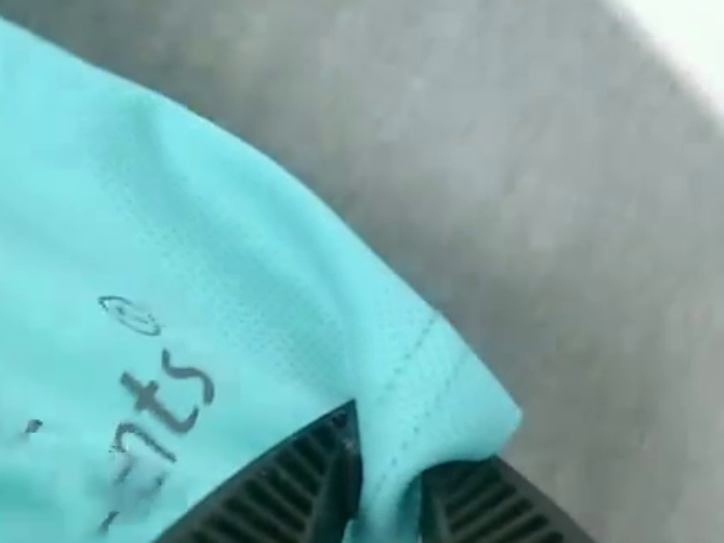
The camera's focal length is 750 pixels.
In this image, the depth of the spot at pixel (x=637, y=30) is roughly 352 mm.
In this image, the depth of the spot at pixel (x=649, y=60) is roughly 350 mm.
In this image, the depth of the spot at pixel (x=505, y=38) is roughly 332 mm.
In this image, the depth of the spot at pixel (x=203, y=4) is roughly 302 mm.
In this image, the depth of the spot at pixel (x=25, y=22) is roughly 287 mm.
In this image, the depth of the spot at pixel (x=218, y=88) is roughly 297 mm.
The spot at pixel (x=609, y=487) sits 303 mm from the camera.
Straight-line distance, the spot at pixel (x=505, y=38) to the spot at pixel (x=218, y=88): 129 mm.
